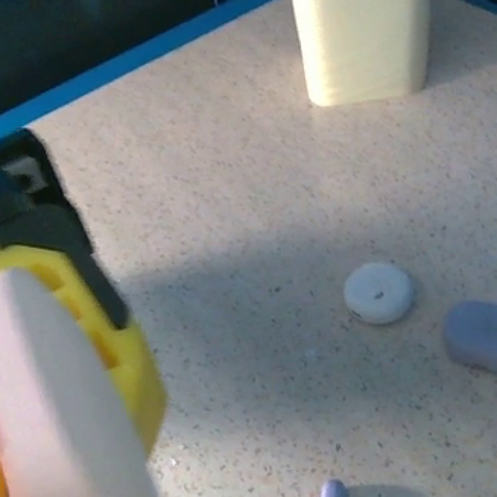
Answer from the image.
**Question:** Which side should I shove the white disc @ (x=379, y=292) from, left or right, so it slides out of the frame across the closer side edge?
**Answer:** left

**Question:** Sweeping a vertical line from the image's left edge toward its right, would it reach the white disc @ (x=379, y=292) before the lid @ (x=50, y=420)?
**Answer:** no

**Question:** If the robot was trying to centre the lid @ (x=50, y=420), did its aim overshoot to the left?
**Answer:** no

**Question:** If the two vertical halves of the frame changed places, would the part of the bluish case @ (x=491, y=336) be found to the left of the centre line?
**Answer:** yes

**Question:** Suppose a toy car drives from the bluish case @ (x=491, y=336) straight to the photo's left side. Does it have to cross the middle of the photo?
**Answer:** yes

